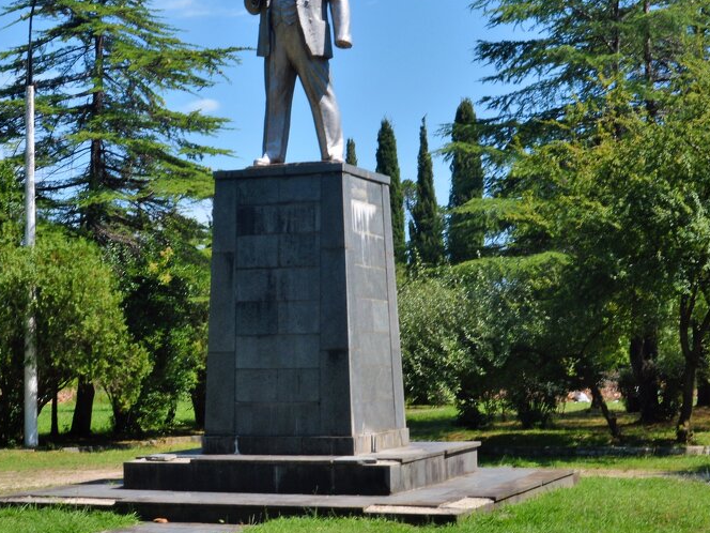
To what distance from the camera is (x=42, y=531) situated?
11078 mm

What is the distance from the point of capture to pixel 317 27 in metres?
13.5

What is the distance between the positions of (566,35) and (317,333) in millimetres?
17493

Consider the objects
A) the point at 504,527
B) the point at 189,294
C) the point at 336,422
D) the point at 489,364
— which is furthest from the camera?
the point at 189,294

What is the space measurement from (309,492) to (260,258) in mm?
2566

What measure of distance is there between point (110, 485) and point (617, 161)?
10.9 meters

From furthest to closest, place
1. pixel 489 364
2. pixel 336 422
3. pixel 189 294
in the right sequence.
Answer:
pixel 189 294 > pixel 489 364 > pixel 336 422

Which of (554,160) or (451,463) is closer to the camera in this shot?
(451,463)

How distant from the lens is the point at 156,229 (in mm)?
28595

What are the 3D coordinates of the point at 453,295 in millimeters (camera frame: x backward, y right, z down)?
(-25737, 2012, 600)

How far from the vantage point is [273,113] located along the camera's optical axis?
1387 cm

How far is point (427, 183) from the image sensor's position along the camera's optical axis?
5070cm

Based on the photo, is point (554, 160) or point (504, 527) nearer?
point (504, 527)

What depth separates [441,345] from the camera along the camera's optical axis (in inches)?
908

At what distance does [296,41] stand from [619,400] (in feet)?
99.2

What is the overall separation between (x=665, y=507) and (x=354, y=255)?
3.96 metres

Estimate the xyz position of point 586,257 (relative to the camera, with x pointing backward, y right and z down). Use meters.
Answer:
(-20.90, 3.81, -0.15)

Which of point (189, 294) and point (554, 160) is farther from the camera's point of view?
point (189, 294)

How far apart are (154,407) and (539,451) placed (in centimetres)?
940

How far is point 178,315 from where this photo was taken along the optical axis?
27.6 m

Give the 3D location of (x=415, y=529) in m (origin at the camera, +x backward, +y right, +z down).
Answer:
(-10.53, 0.50, 2.19)

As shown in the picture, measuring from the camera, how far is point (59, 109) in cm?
2712

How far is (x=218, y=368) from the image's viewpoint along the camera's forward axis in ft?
43.2
